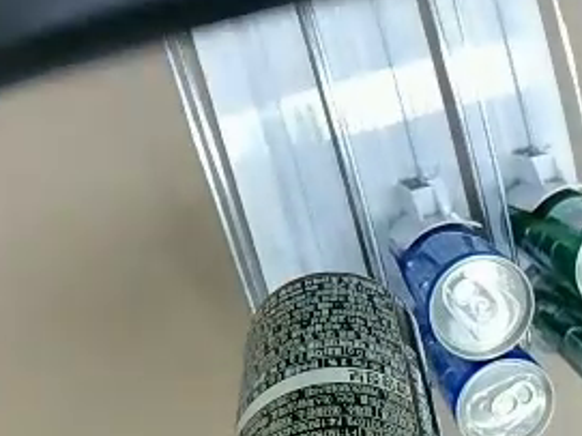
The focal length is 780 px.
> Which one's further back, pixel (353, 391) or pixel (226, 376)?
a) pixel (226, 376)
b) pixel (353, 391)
a) pixel (226, 376)
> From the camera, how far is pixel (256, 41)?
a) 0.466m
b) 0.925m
a) 0.466m
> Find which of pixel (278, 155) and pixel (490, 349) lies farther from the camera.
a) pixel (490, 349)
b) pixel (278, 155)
b) pixel (278, 155)
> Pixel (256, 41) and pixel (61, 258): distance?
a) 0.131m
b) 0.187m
b) 0.187m
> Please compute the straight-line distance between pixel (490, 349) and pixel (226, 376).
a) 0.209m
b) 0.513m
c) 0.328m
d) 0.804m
a) 0.209m
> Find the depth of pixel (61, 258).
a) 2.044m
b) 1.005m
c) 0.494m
c) 0.494m
